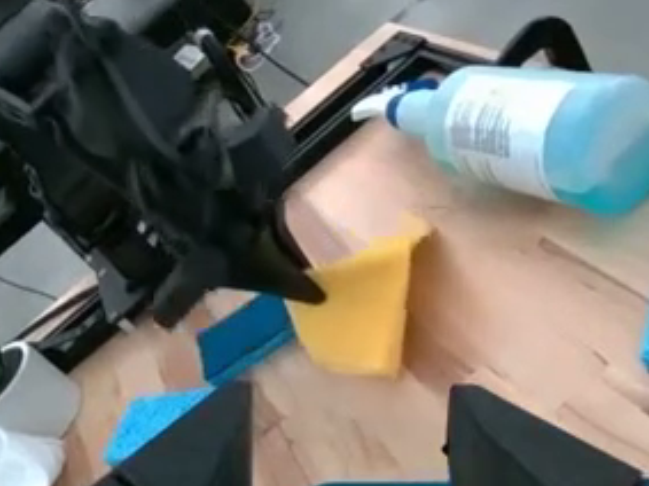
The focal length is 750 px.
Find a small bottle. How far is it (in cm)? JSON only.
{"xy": [553, 134], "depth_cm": 46.5}
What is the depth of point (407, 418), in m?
0.482
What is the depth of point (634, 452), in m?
0.378
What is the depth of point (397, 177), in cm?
68.4
